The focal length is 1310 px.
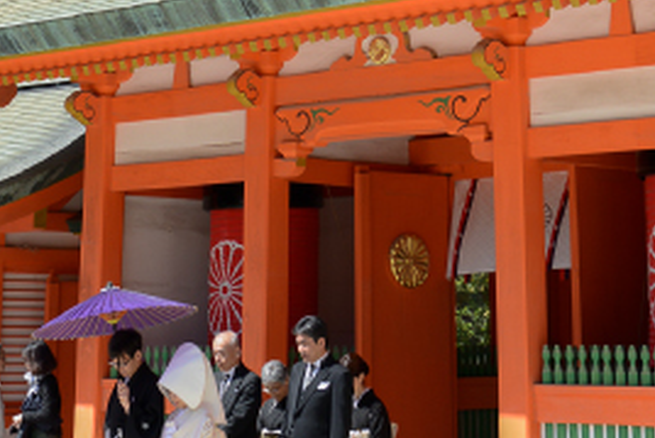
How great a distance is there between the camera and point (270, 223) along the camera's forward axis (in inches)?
388

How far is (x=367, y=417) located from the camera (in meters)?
8.54

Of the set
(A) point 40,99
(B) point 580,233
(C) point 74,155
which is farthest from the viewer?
(A) point 40,99

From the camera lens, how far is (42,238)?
41.6ft

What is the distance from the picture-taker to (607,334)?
9681 mm

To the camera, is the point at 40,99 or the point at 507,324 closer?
the point at 507,324

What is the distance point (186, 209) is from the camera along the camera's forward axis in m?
11.7

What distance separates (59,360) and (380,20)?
219 inches

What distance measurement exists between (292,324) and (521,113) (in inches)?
138

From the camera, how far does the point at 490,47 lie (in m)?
8.47

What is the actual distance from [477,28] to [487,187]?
9.55ft

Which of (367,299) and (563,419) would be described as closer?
(563,419)

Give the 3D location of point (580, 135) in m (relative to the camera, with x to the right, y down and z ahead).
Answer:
(1.60, -0.53, 8.28)

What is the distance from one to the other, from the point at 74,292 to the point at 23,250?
2.15 ft

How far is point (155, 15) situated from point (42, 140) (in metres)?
4.28

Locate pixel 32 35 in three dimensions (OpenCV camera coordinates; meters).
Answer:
(-2.21, -1.37, 9.77)

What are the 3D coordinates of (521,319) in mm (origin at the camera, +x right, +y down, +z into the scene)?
(1244, 641, 8405)

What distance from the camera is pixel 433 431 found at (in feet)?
34.6

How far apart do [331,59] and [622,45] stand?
96.6 inches

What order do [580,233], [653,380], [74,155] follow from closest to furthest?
1. [653,380]
2. [580,233]
3. [74,155]

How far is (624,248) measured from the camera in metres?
9.85

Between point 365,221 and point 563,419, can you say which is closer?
point 563,419

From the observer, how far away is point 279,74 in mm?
9956
